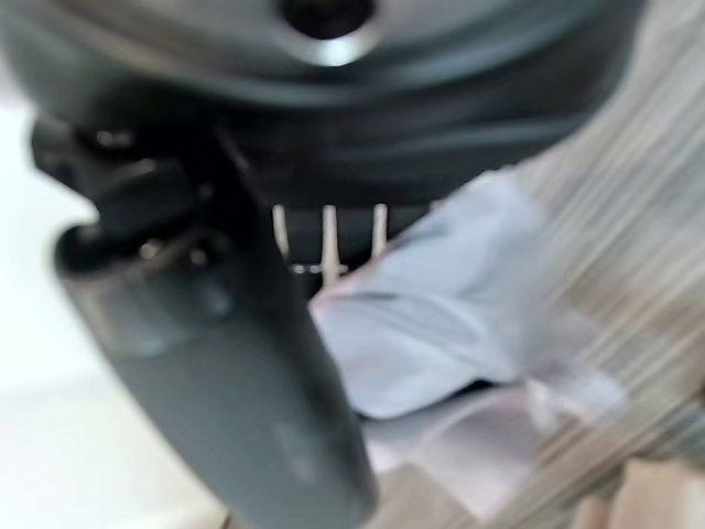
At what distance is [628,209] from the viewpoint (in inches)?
21.97

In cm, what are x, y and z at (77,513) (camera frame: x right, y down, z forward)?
(-100.6, 87.4, 120.2)

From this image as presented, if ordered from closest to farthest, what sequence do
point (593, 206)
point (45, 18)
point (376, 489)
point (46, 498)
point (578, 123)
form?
point (45, 18) → point (578, 123) → point (376, 489) → point (593, 206) → point (46, 498)

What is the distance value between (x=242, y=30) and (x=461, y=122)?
1.57 inches

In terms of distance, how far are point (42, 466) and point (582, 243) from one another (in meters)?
1.91

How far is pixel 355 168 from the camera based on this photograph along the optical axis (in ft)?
0.22

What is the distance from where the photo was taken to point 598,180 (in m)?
0.59

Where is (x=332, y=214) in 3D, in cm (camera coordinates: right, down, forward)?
(-0.5, -1.6, 8.7)

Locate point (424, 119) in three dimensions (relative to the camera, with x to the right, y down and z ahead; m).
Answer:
(0.013, -0.029, 0.061)

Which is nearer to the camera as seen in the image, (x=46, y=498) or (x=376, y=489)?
(x=376, y=489)

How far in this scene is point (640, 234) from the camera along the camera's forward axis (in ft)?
1.79

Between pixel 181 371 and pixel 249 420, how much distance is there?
17 millimetres

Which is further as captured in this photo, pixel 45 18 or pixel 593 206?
pixel 593 206

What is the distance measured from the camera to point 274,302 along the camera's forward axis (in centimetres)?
6.7

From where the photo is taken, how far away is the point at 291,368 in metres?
0.07

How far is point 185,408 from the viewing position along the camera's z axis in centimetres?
6.4

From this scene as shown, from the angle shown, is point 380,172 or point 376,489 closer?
point 380,172

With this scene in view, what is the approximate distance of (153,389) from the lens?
6.2 cm

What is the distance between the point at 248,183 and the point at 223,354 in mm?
34

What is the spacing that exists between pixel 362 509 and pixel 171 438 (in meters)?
0.06

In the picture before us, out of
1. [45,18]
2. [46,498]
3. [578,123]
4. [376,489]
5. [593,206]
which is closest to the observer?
[45,18]

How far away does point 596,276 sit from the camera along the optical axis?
1.964 feet
